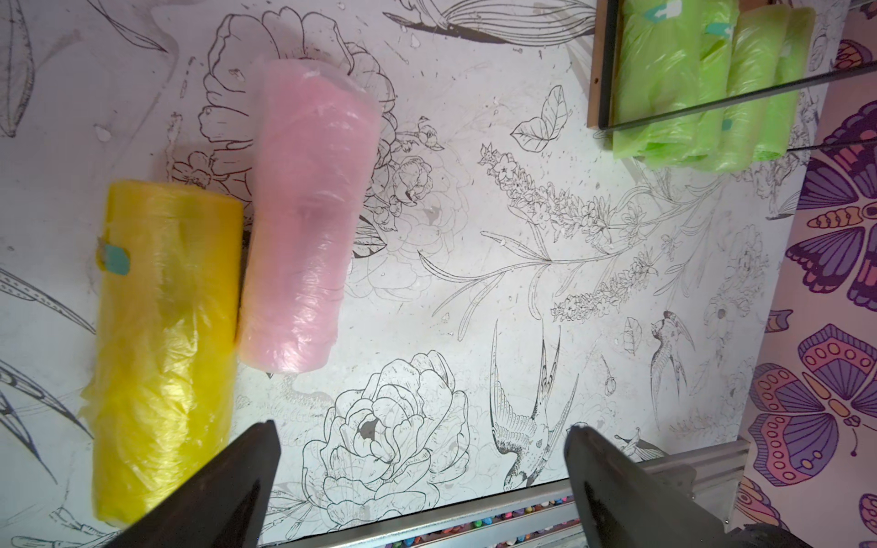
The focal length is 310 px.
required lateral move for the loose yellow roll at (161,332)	Left.
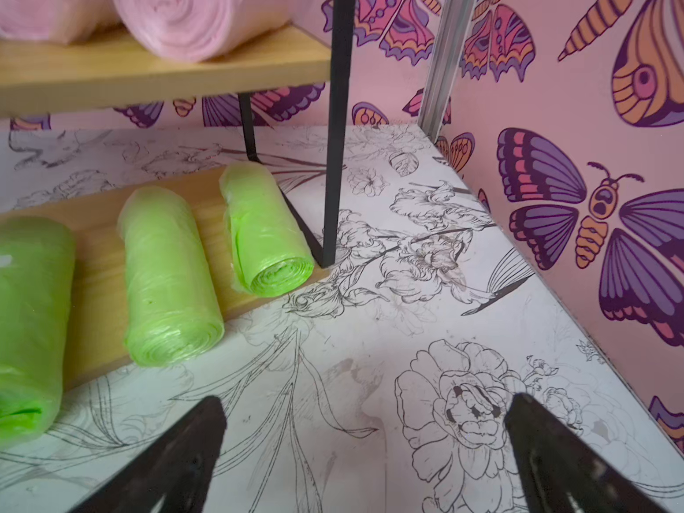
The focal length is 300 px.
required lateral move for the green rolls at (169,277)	Left.
